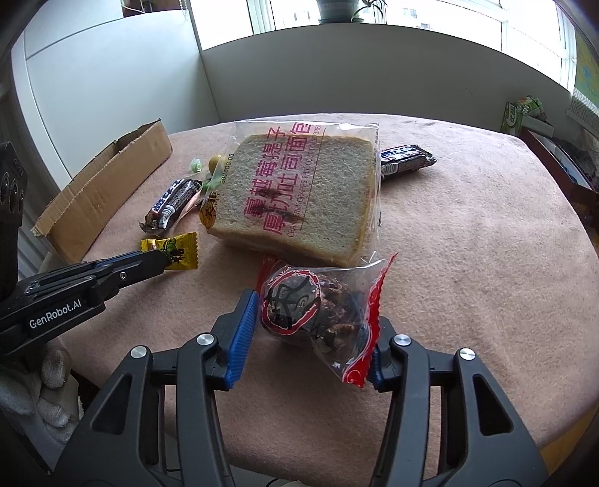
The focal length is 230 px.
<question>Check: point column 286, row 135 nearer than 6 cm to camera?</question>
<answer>no</answer>
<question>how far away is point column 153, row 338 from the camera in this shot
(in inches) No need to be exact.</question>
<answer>5 in</answer>
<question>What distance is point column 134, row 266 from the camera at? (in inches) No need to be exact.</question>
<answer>5 in</answer>
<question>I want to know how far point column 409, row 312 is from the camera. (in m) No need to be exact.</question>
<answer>0.11 m</answer>
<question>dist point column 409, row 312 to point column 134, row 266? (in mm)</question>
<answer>167 mm</answer>
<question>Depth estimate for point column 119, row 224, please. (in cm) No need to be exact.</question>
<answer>21 cm</answer>
